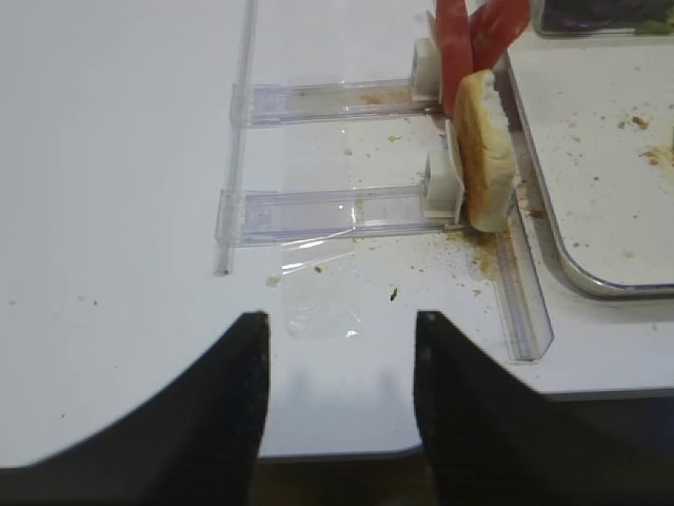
In the end effector's own frame, reaching the upright spare bun takes a move of 7.3 centimetres to the right, 1.5 centimetres up and 14.7 centimetres forward.
